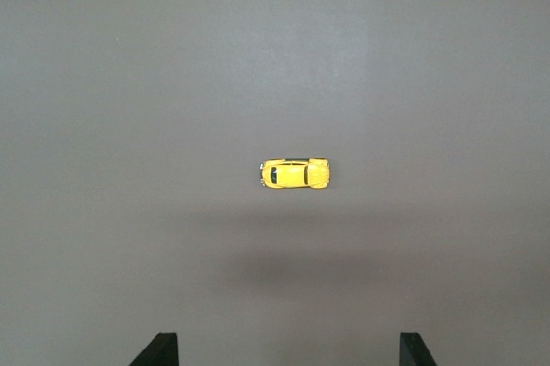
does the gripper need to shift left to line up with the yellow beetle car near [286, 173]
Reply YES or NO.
YES
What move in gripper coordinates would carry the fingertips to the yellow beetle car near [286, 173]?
left: 3.3 cm, then up: 6.1 cm, then forward: 41.6 cm
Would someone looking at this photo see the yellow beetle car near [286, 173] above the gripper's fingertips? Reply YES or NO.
YES
